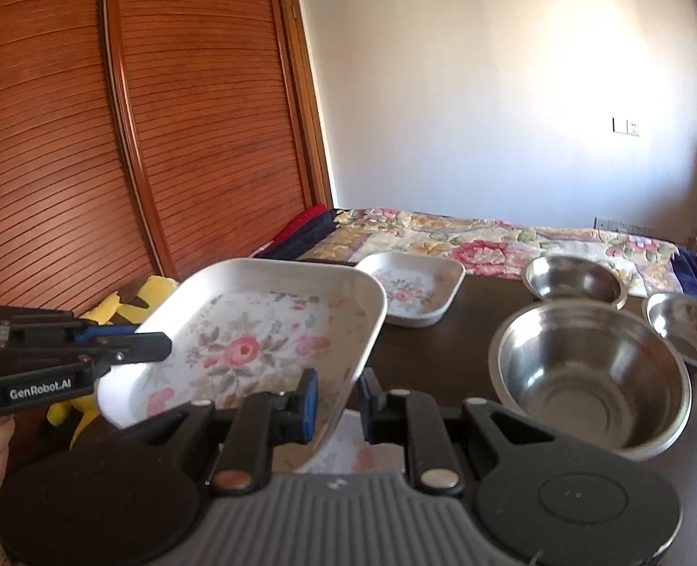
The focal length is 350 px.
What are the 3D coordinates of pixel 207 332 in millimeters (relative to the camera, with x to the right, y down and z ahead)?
(-85, 30, 198)

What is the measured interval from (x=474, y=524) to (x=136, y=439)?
0.072 meters

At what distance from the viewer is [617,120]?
4.422ft

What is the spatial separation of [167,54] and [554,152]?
190.0 cm

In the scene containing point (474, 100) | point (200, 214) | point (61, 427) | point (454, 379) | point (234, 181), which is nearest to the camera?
point (454, 379)

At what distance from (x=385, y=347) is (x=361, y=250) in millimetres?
862

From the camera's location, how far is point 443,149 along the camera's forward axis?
1.977 meters

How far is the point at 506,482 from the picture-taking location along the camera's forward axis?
50mm

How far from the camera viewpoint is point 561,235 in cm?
116.0

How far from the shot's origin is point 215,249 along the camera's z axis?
3.417ft

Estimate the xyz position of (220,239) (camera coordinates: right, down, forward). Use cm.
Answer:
(-40.1, -14.0, 105.2)

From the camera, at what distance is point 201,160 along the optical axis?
935 mm

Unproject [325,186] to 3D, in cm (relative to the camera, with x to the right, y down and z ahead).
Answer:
(-15.3, -67.0, 236.8)

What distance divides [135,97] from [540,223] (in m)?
2.078

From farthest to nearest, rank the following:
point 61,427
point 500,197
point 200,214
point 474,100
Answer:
1. point 500,197
2. point 474,100
3. point 200,214
4. point 61,427

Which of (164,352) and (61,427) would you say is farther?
(61,427)

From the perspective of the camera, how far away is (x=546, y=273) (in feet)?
1.234

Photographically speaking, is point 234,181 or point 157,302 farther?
point 234,181

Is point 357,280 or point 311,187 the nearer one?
point 357,280

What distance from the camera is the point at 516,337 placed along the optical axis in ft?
0.868

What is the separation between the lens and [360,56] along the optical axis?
1.909 m

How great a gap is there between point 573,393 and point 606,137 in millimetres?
1934

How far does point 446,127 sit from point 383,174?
533 mm
